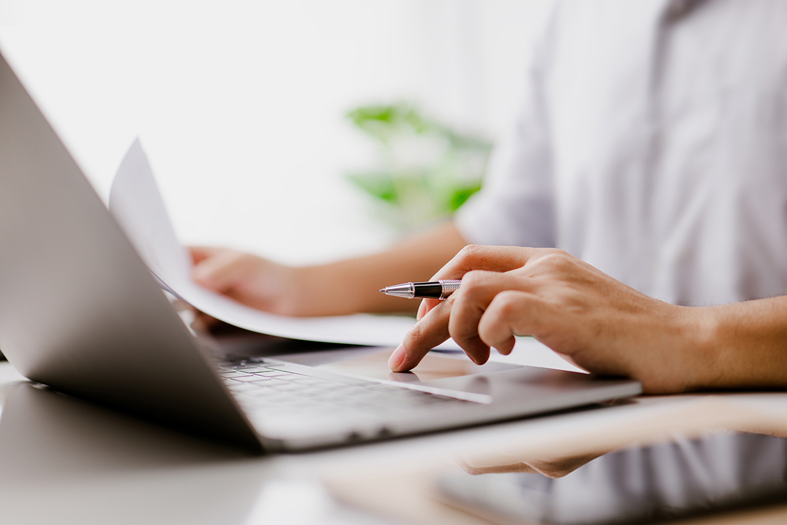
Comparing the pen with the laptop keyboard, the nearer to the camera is the laptop keyboard.
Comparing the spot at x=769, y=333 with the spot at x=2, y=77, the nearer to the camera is the spot at x=2, y=77.
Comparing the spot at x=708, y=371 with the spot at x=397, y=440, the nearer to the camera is the spot at x=397, y=440.
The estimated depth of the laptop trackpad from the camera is 44.6 centimeters.
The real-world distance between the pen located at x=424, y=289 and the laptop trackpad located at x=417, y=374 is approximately 4.6 centimeters.
